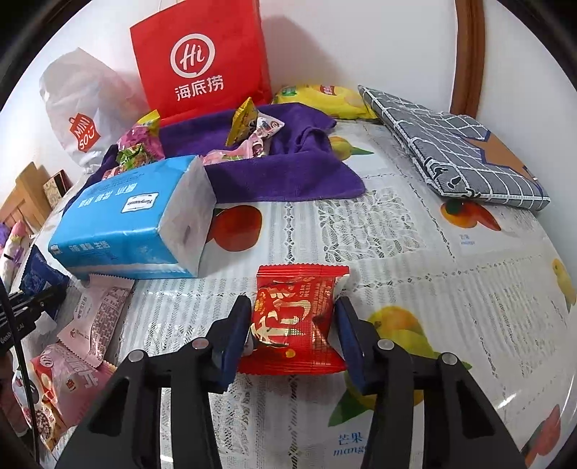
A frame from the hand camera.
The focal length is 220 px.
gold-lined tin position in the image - gold-lined tin not found
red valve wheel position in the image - can't see any red valve wheel
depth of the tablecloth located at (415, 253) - 0.146 metres
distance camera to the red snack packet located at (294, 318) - 0.093 metres
